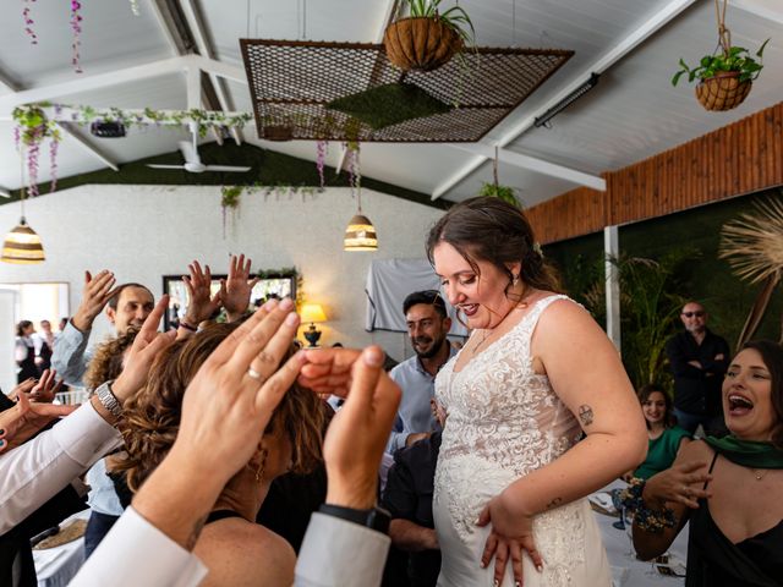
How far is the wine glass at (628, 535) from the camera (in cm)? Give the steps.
Edge pixels: (625, 512), (633, 558)
Real size ≈ 17.7 cm
Size in pixels = √((633 - 625)² + (558 - 512)²) = 47 px
Focal length ≈ 610 px
Depth = focal length × real size / size in pixels = 610 × 17.7 / 47 = 229.7 cm
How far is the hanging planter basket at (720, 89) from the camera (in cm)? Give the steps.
Edge pixels: (695, 90), (751, 90)
Real size ≈ 31.6 cm
Size in pixels = 751 - 695 = 56 px
Depth = focal length × real size / size in pixels = 610 × 31.6 / 56 = 344.2 cm
